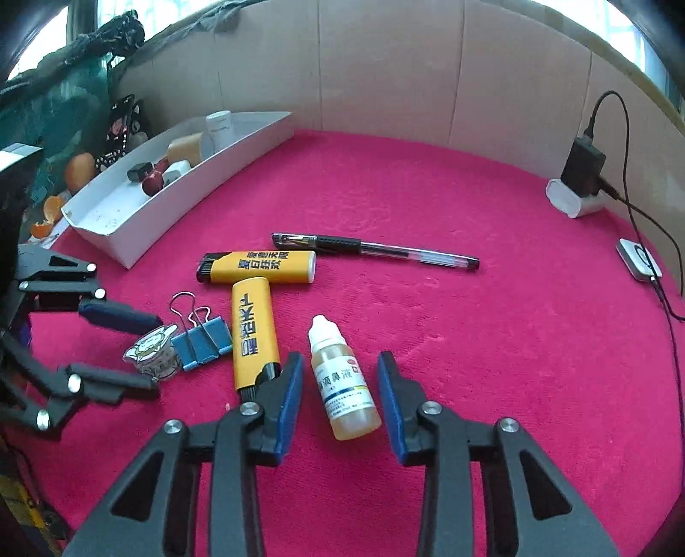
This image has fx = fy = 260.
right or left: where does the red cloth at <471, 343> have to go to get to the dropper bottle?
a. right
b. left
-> b
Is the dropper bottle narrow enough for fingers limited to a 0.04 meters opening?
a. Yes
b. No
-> a
